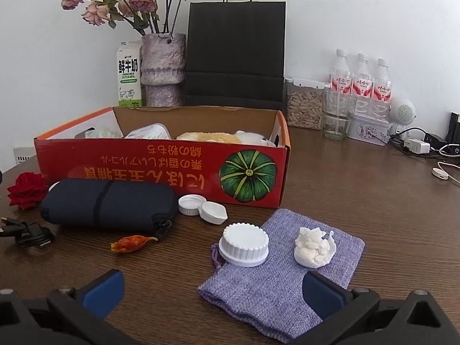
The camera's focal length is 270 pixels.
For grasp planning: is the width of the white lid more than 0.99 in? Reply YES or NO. YES
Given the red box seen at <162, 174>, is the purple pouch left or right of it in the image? right
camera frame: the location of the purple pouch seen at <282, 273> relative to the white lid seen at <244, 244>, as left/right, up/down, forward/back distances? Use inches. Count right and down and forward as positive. [+1.2, +0.9, -0.2]
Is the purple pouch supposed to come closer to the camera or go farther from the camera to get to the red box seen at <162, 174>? farther
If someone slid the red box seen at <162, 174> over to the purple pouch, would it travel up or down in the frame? down
